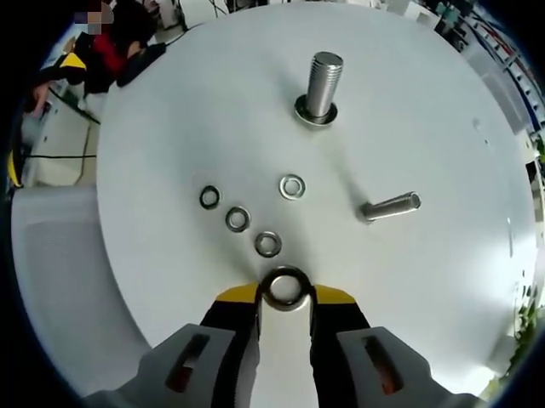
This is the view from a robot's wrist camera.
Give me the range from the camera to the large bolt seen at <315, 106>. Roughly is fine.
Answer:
about 12 cm
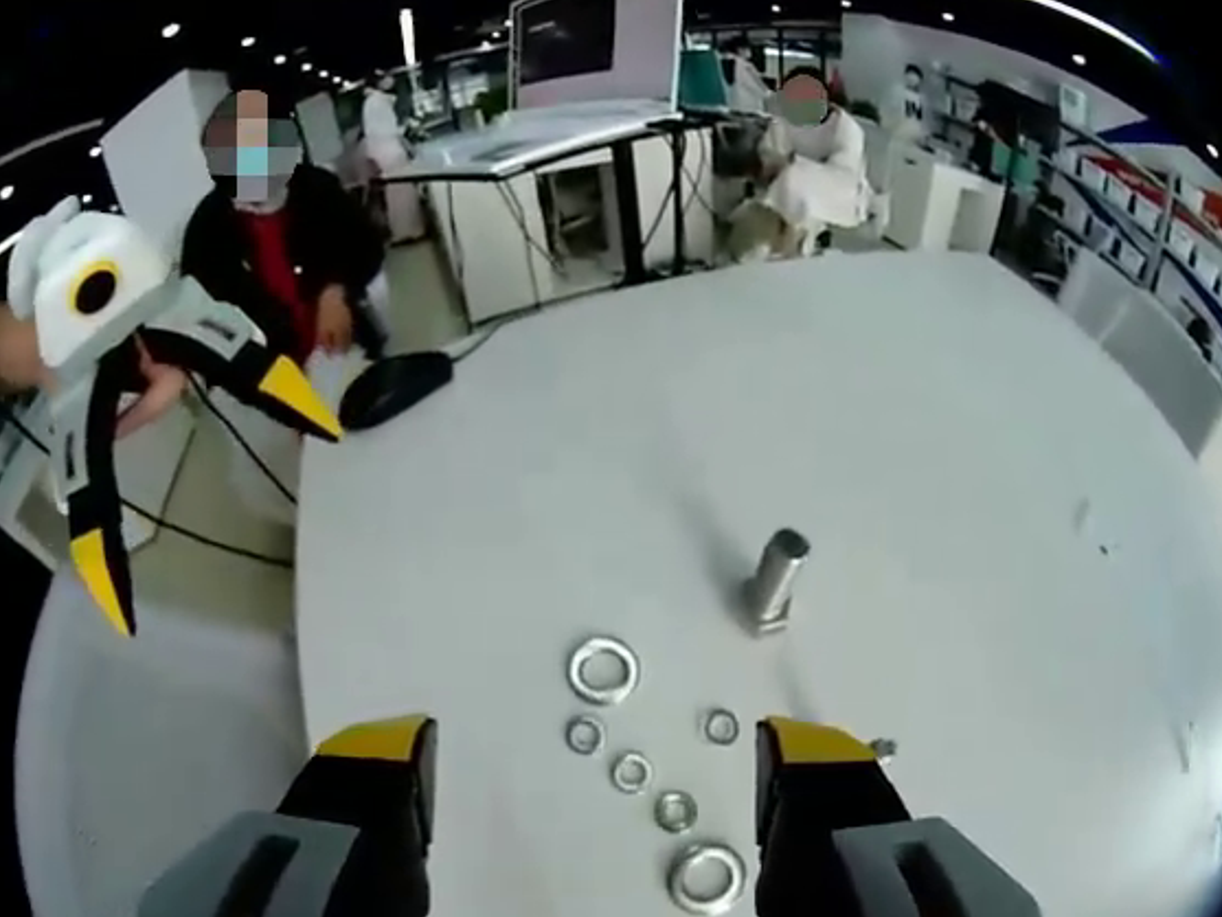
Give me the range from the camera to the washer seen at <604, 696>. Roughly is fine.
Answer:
about 22 cm
